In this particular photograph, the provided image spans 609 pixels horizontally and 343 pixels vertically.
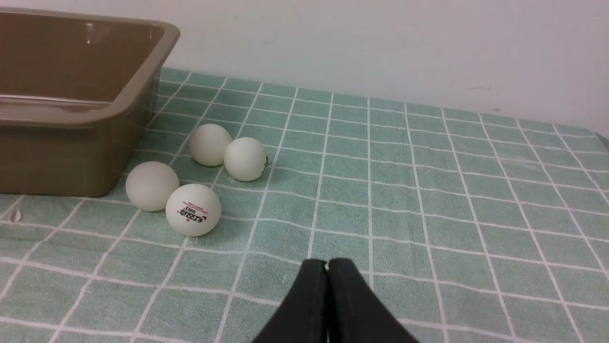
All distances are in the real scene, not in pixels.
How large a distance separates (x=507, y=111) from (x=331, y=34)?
0.823ft

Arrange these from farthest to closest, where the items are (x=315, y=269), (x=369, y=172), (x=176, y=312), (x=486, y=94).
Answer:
(x=486, y=94), (x=369, y=172), (x=176, y=312), (x=315, y=269)

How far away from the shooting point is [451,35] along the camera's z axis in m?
0.518

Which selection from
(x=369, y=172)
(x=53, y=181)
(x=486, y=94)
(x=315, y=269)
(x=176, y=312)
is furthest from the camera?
(x=486, y=94)

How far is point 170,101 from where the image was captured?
1.686 ft

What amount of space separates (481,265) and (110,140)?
0.306 metres

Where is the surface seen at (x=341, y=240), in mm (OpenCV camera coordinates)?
(23, 49, 350)

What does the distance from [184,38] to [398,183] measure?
0.344 m

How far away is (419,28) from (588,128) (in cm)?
26.1

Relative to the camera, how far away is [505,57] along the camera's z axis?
20.67 inches

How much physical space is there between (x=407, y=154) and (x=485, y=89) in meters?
0.168

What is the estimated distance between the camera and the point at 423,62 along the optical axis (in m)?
0.541

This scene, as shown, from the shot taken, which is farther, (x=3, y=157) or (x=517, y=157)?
(x=517, y=157)

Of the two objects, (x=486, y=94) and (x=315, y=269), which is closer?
(x=315, y=269)

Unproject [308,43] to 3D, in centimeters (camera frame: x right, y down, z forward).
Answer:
(-0.7, -17.2, 54.7)

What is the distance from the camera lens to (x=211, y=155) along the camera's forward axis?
0.396 metres

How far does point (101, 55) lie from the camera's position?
460 mm

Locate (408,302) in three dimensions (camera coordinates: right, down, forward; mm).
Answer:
(67, 86, 303)

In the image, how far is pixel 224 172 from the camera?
1.344 feet

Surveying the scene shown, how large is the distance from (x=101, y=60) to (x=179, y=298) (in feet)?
0.995

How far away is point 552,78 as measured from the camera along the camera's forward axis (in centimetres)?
53.4

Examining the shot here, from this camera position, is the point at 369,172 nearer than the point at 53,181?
No

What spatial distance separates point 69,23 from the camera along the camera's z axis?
0.446m
